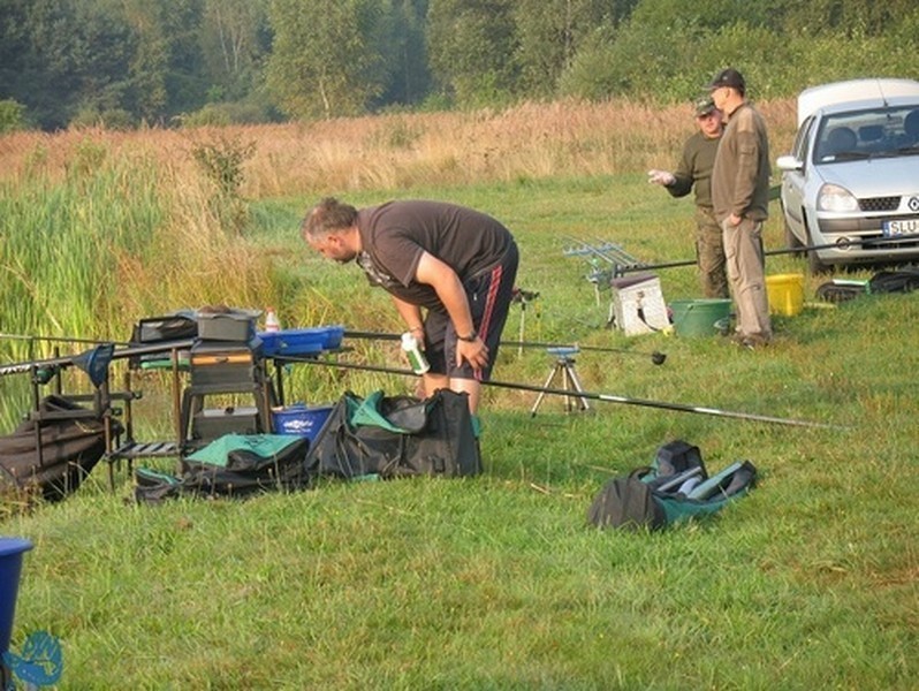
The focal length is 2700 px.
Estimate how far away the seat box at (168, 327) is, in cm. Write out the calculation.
Endpoints: (132, 332), (197, 324)
Real size ~ 33.3 cm
Size in pixels = sqrt((197 - 132)**2 + (332 - 324)**2) = 65 px
Distance from the camera = focal length * real size / size in pixels = 2700 * 33.3 / 65 = 1383.2 cm
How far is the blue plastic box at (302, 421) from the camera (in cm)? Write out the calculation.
Endpoints: (272, 412), (331, 414)
Real size ~ 29.5 cm
Size in pixels = sqrt((331 - 272)**2 + (414 - 412)**2) = 59 px
Distance from the camera = focal length * real size / size in pixels = 2700 * 29.5 / 59 = 1350.0 cm
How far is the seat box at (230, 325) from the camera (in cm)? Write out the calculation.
Endpoints: (196, 324), (255, 326)
Real size ~ 28.6 cm
Size in pixels = sqrt((255 - 196)**2 + (326 - 324)**2) = 59 px
Distance from the camera = focal length * real size / size in pixels = 2700 * 28.6 / 59 = 1308.8 cm
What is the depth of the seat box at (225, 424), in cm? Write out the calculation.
Endpoints: (191, 426), (260, 421)
Real size ~ 33.9 cm
Size in pixels = sqrt((260 - 191)**2 + (426 - 421)**2) = 69 px
Distance from the camera = focal length * real size / size in pixels = 2700 * 33.9 / 69 = 1326.5 cm
